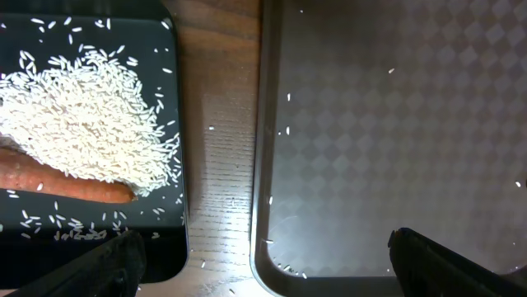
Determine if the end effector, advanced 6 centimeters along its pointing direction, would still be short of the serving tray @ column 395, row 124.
Yep.

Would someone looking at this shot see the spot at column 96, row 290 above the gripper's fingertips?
Nope.

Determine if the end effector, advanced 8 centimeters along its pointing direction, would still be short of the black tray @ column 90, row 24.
Yep.

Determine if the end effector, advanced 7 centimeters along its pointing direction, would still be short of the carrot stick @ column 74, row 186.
Yep.

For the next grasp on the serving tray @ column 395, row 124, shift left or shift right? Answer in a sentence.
For alignment with the serving tray @ column 395, row 124, the direction of travel is right.

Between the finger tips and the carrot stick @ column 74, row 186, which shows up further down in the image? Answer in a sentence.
In the image, the finger tips appear further down.

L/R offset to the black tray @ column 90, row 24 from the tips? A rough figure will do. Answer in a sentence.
I need to move sideways to line up with the black tray @ column 90, row 24, and the move is 5 inches to the left.

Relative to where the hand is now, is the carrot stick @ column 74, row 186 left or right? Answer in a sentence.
From the hand's current position, the carrot stick @ column 74, row 186 is to the left.

